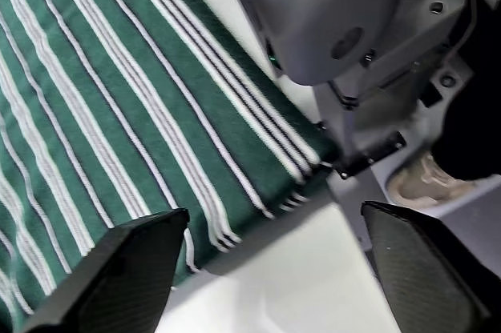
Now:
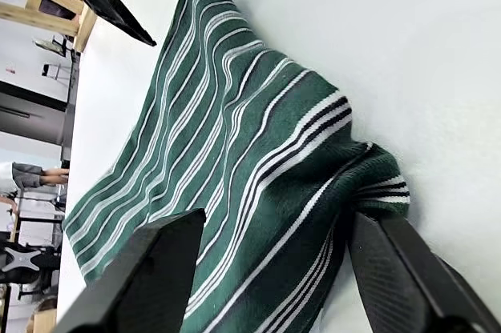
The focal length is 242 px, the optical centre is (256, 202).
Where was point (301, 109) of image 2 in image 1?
moved
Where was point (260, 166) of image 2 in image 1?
moved
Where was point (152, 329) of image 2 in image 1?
on the gripper
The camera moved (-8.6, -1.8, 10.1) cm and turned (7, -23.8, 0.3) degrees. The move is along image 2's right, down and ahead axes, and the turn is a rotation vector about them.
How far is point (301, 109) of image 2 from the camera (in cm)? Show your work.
Same point in image 1: it moved, so can't triangulate
Depth ≈ 9.6 cm
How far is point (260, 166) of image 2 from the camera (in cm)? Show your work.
Same point in image 1: it moved, so can't triangulate
Depth ≈ 10.0 cm
